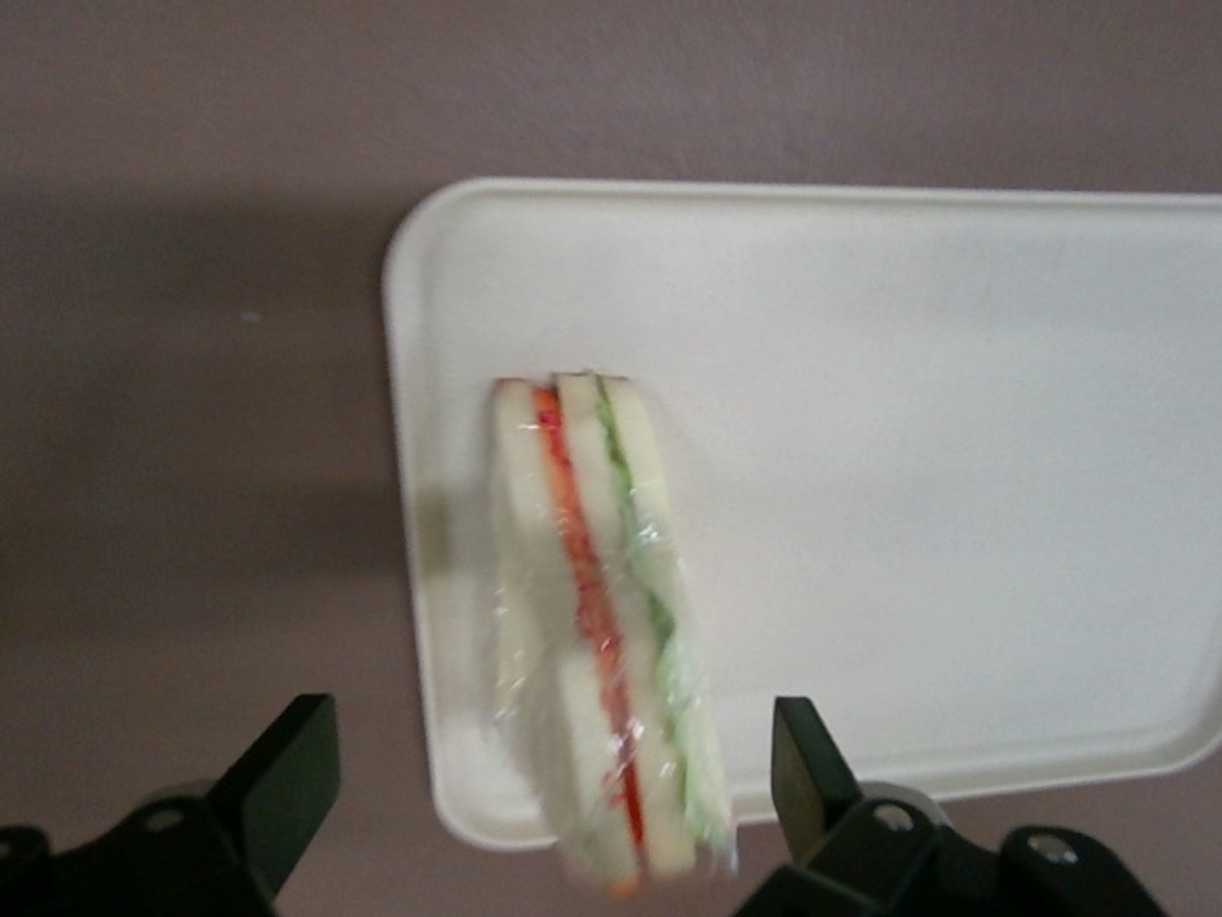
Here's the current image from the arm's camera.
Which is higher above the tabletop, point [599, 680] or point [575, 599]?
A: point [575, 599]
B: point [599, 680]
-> B
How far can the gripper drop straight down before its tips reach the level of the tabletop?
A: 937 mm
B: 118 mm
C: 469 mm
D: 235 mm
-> B
